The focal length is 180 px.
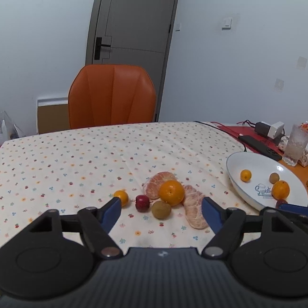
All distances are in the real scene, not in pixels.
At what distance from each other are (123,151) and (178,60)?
1541 millimetres

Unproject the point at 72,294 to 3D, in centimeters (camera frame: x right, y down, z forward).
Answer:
(-2.4, 3.9, 3.4)

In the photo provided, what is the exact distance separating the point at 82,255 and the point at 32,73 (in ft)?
6.101

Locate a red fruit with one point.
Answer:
(281,202)

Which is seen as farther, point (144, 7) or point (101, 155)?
point (144, 7)

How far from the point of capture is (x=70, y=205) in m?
0.237

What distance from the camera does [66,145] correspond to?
38.5 centimetres

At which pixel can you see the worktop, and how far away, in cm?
(57, 165), 31.4 cm

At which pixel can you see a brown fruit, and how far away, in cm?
(161, 209), 23.2 cm

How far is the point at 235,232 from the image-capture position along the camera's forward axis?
0.069 metres

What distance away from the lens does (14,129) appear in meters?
1.253

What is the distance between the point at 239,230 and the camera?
0.235 ft

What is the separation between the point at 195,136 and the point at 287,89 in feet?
2.239

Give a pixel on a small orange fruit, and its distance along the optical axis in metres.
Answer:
[245,175], 0.324 metres

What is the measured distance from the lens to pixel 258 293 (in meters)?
0.032

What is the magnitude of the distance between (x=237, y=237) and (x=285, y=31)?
112.3 centimetres

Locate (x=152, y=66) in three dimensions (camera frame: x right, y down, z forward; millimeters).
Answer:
(-20, -951, 1757)

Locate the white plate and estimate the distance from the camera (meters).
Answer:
[235,163], 0.353 meters

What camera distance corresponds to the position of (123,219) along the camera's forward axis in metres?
0.234

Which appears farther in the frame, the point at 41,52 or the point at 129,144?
the point at 41,52

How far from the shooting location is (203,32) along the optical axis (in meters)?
1.194

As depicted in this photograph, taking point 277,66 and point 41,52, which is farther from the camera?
point 41,52

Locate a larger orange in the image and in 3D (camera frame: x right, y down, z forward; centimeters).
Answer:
(171,192), at (2.6, 5.6, 25.3)
